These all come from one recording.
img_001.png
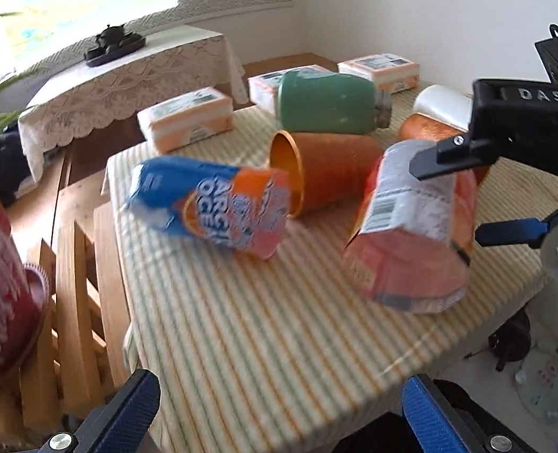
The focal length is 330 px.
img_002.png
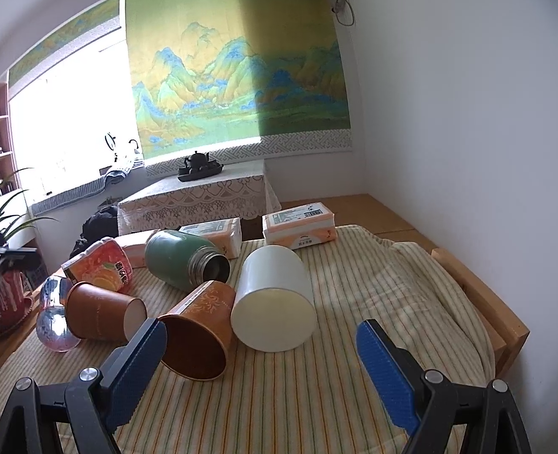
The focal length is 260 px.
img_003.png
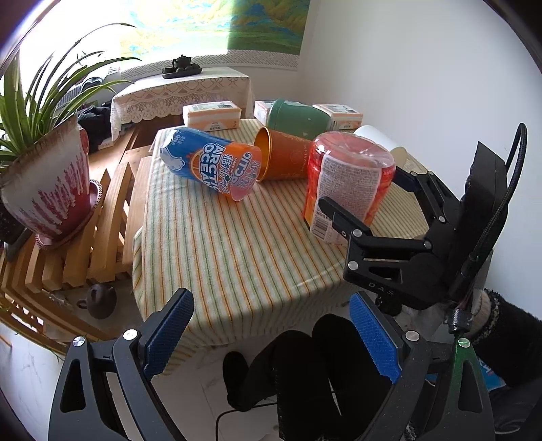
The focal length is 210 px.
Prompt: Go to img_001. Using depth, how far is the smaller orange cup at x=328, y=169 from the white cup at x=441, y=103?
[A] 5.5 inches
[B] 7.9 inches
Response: B

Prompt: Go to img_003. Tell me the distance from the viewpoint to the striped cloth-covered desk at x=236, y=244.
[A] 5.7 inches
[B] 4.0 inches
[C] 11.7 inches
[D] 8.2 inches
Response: D

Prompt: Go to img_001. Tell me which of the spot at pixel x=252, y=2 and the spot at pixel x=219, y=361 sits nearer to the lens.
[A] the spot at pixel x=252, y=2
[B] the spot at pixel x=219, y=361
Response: B

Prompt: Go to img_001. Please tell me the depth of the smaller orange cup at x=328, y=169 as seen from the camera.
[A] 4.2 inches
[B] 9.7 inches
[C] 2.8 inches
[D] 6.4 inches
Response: B

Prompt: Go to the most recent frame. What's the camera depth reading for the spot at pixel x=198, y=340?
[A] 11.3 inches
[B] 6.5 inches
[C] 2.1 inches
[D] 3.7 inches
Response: B

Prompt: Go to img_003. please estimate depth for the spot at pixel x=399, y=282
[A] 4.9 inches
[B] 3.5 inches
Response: A

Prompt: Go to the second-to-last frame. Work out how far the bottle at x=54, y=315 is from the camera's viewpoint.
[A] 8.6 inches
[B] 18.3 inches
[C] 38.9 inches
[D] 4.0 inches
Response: A

